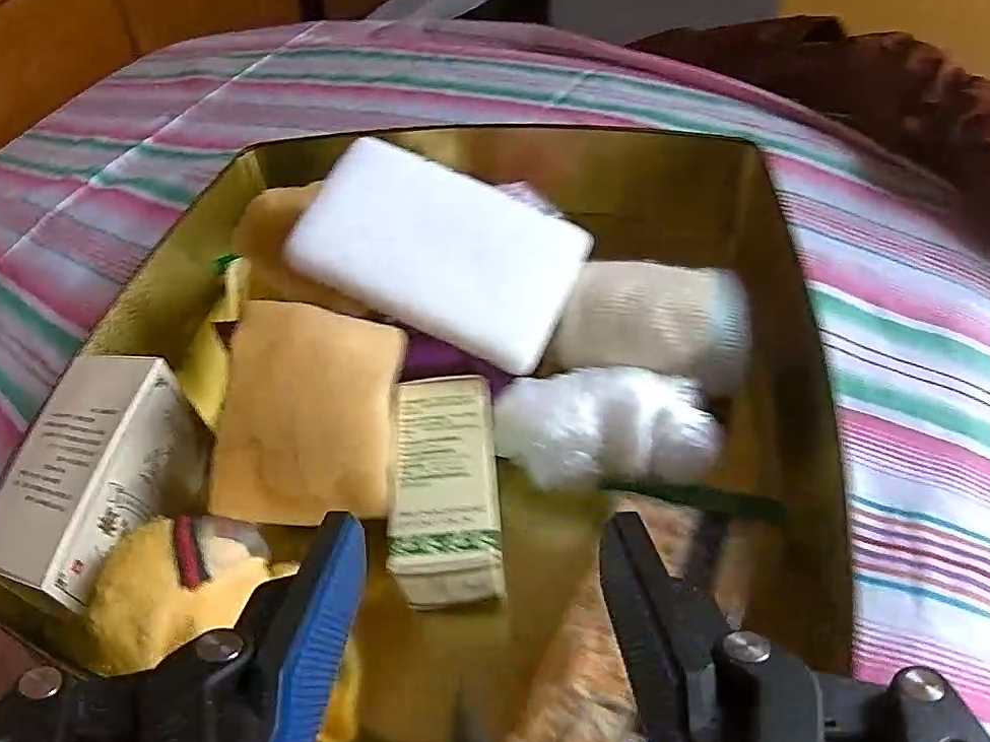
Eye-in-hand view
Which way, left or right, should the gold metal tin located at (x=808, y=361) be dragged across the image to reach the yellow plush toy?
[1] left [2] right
1
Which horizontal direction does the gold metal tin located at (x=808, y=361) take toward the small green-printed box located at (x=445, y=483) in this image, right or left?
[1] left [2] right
1
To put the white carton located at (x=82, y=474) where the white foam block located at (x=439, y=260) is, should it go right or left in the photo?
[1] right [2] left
1
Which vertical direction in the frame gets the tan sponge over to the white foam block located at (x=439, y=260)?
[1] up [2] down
1
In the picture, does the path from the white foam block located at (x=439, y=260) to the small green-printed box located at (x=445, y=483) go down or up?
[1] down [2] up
1
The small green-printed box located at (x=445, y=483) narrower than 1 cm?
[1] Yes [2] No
2
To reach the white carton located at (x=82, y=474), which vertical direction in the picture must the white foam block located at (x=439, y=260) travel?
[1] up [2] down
2
